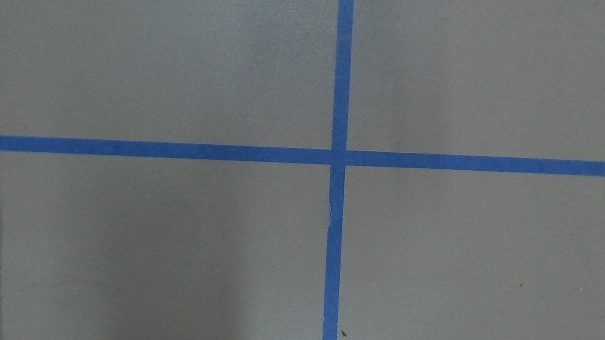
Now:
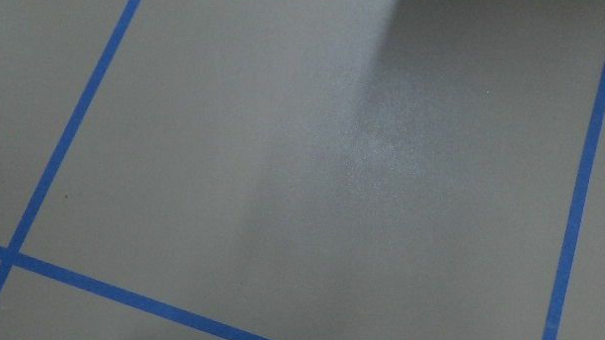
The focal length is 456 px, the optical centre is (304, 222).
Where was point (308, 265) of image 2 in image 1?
[63, 44]
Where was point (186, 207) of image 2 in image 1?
out of view
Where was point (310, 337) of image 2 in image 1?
[89, 122]
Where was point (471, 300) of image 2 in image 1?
[252, 34]
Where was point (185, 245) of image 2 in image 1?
out of view
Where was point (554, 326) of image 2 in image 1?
[347, 37]
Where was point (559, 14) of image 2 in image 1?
out of view
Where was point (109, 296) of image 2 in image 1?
out of view
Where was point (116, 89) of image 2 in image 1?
out of view
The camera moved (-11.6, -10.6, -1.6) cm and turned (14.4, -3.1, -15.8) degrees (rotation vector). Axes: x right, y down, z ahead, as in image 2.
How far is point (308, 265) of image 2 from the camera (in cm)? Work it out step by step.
Match in image 1: (63, 44)
Lens distortion: small
Without the rotation = (63, 44) rotated by (-14.4, 3.1, 15.8) degrees = (147, 119)
Disparity in x = 147 − 308 = -161 px
Pixels from centre = 147 − 304 = -157 px
Depth = (focal length × move right − pixels from centre × move ahead) ÷ disparity = (456 × (-11.6) − (-157) × (-1.6)) ÷ (-161) = (-5289.6 − 251.2) ÷ (-161) = -5540.8 ÷ (-161) = 34.4 cm
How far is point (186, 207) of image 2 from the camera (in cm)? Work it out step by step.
Match in image 1: out of view, so can't triangulate
Estimated depth ≈ 35.3 cm
